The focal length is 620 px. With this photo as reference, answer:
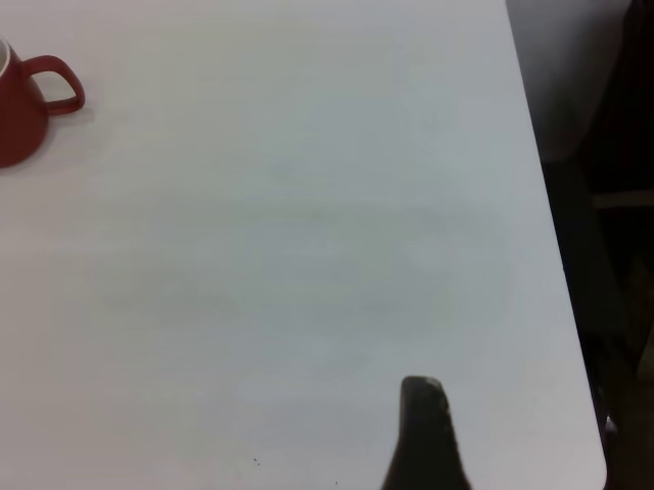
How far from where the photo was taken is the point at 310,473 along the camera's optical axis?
43.1cm

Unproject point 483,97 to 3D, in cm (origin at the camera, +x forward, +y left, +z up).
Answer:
(59.6, -15.5, 14.6)

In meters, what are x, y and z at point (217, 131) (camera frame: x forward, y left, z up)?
(0.568, 0.095, 0.109)

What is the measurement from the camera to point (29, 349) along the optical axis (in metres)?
0.47

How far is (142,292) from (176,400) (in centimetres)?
9.3

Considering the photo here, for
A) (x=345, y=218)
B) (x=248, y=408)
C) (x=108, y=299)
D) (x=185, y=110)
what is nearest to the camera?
(x=248, y=408)

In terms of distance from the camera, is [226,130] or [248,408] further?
[226,130]

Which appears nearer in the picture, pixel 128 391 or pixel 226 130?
pixel 128 391

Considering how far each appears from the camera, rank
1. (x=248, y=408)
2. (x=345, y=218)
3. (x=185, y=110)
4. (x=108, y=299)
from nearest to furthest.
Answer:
(x=248, y=408) < (x=108, y=299) < (x=345, y=218) < (x=185, y=110)

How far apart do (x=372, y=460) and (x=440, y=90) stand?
0.35 meters

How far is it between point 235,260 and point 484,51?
333 mm

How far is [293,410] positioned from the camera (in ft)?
1.48

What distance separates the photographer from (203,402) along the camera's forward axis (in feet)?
1.48

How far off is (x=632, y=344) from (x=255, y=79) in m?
0.56

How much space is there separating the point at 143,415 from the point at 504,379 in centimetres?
26.5

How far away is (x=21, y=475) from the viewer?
16.75 inches

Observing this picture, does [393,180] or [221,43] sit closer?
[393,180]

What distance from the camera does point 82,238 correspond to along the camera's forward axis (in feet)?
1.68

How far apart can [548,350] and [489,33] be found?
0.34 meters

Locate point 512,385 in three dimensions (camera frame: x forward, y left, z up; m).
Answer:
(0.464, -0.142, -0.101)

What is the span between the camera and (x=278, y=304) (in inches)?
19.27

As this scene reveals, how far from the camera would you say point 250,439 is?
44.1 cm

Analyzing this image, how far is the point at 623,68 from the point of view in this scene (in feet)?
2.50
